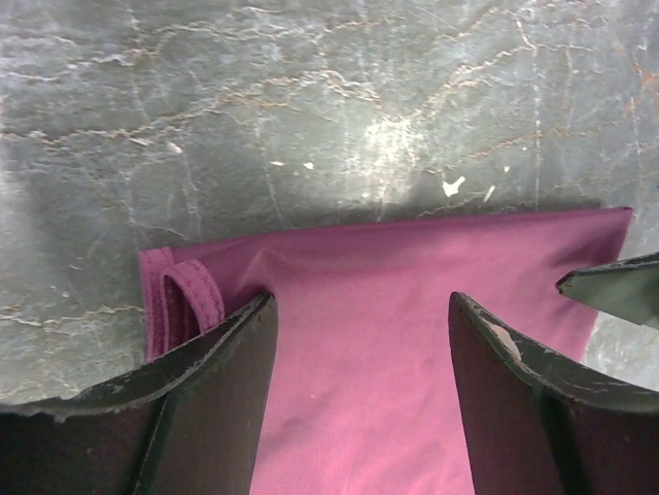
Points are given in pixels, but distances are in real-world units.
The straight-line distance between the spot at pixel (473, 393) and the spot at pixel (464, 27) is 12.3 centimeters.
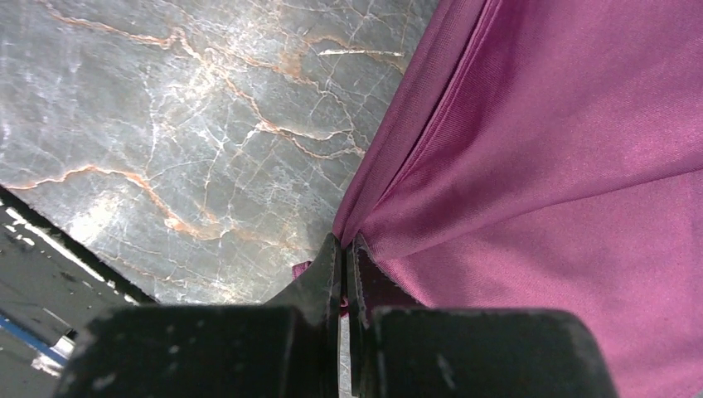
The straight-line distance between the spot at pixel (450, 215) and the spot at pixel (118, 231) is 15.8 centimeters.
